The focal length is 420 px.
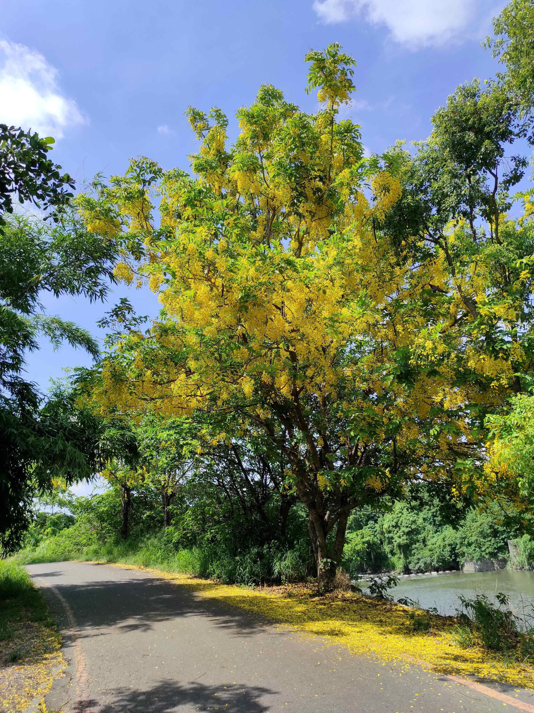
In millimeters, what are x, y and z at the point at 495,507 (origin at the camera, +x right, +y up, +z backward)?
(4492, -2975, -8281)

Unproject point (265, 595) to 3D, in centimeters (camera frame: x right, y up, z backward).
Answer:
(-4, -454, -800)

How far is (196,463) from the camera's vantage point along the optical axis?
11359 mm

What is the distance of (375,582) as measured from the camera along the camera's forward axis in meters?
7.31

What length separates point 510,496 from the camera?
5.78 meters

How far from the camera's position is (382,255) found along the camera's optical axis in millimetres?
6984

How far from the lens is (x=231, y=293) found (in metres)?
5.20

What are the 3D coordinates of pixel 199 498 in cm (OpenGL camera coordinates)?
(-195, -412, -1219)

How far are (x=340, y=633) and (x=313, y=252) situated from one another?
5152 millimetres

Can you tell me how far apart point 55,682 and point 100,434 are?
504 centimetres

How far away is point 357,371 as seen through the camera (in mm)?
6254

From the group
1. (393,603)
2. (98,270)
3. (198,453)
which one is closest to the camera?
(393,603)

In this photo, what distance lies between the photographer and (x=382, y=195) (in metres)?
6.64

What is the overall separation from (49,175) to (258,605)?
6953mm

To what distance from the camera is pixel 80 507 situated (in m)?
20.1

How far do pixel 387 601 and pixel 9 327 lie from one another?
7.68m

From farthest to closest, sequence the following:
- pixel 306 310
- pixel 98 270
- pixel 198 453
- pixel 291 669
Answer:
pixel 198 453
pixel 98 270
pixel 306 310
pixel 291 669

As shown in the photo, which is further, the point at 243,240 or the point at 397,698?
the point at 243,240

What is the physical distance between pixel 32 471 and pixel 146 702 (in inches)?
235

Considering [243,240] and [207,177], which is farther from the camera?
[207,177]

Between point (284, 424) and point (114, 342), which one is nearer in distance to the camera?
point (114, 342)

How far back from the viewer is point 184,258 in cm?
528

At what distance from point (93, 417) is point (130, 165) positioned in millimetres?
4676
